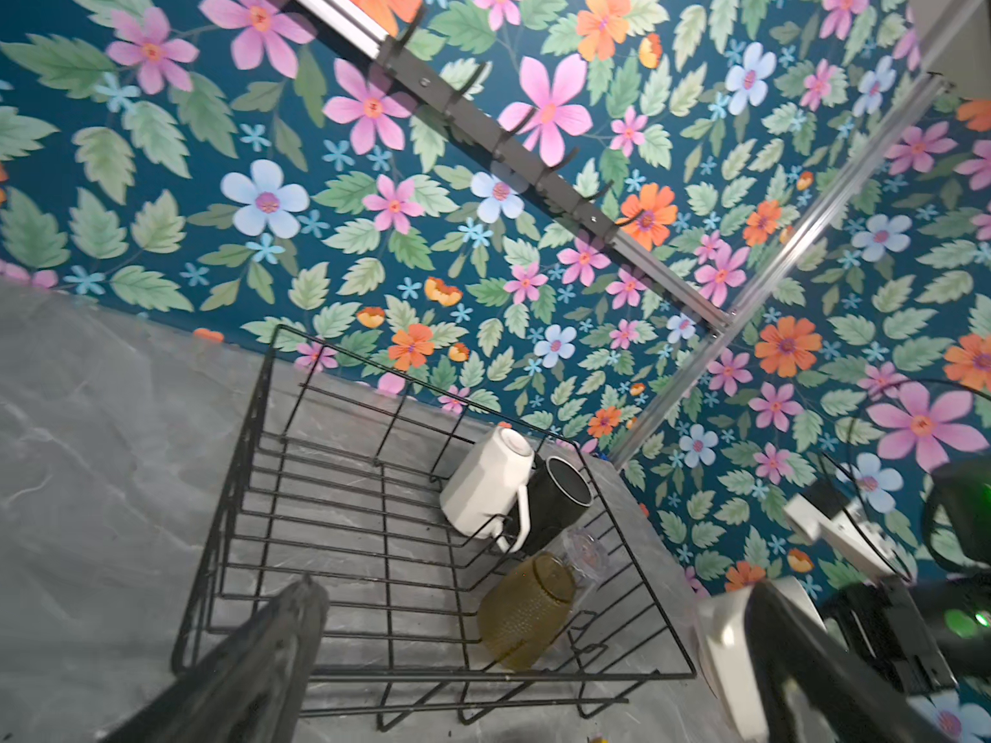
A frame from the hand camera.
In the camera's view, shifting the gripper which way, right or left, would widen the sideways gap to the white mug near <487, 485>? right
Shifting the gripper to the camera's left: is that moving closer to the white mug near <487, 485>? yes
